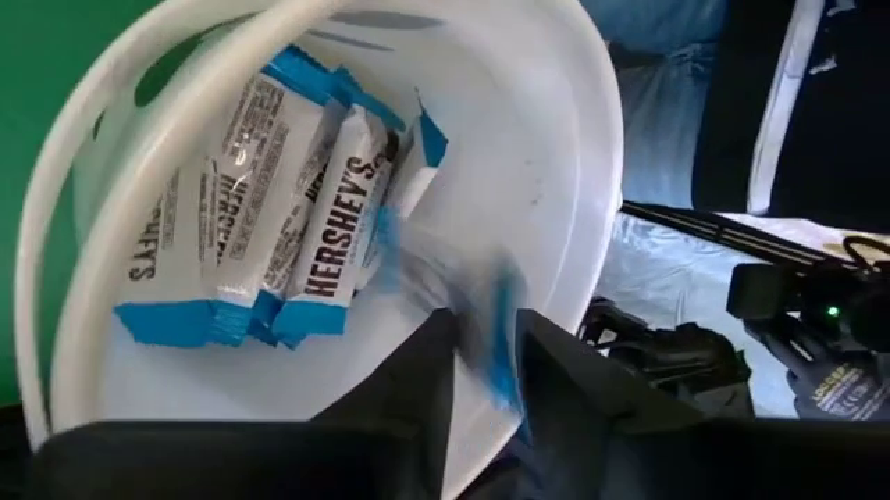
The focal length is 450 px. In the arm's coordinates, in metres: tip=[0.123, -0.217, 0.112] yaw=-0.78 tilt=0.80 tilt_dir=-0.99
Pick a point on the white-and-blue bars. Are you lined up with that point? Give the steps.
White-and-blue bars: pixel (301, 209)
Going straight down, the gripper lands at: (326, 238)
Offset right in the image: about -0.004 m
Offset up in the image: about 0.011 m
Image right, in the arm's axes = (cos(yaw), sin(yaw)) = (cos(-0.78), sin(-0.78)) = (0.711, -0.703)
Image up, in the arm's axes = (-sin(yaw), cos(yaw)) = (0.703, 0.711)
Move = offset right * image right + offset up * image up = -0.004 * (0.711, -0.703) + 0.011 * (0.703, 0.711) = (0.005, 0.011) m
Target = tip + move = (0.123, -0.217) + (0.005, 0.011) = (0.128, -0.206) m
Distance to move = sqrt(0.005^2 + 0.011^2) = 0.012 m
Lined up (within 0.02 m)? 0.012 < 0.02, so yes
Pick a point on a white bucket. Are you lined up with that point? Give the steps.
White bucket: pixel (558, 165)
Going straight down, the gripper lands at: (326, 238)
Offset right in the image: about 0.057 m
Offset up in the image: about 0.024 m
Image right, in the arm's axes = (cos(yaw), sin(yaw)) = (cos(-0.78), sin(-0.78)) = (0.711, -0.703)
Image up, in the arm's axes = (-sin(yaw), cos(yaw)) = (0.703, 0.711)
Move = offset right * image right + offset up * image up = 0.057 * (0.711, -0.703) + 0.024 * (0.703, 0.711) = (0.057, -0.023) m
Target = tip + move = (0.123, -0.217) + (0.057, -0.023) = (0.180, -0.240) m
Distance to move = sqrt(0.057^2 + (-0.023)^2) = 0.061 m
Lined up (within 0.02 m)? 0.061 >= 0.02, so no
